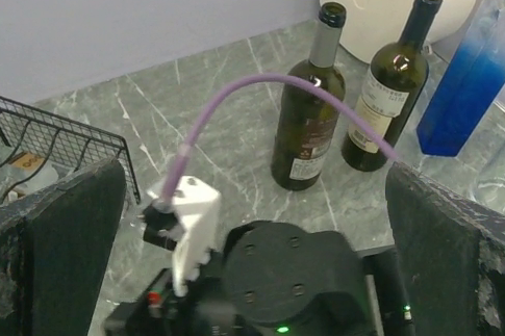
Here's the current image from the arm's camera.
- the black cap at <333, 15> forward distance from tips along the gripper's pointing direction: 0.286 m.
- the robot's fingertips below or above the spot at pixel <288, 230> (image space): Above.
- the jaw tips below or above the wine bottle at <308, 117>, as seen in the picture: Below.
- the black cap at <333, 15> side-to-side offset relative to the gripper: 0.065 m right.
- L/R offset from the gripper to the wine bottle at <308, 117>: 0.046 m right.
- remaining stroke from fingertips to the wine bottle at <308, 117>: 0.253 m.
